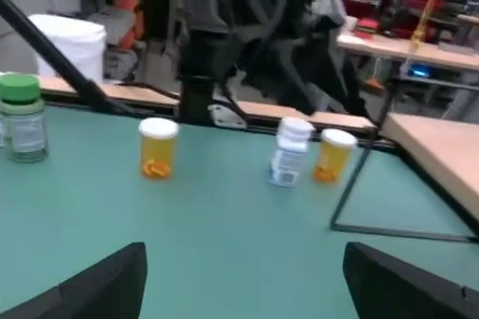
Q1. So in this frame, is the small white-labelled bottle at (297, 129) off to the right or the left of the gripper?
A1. right

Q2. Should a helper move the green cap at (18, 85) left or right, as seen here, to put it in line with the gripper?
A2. right

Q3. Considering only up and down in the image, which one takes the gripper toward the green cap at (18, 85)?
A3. up

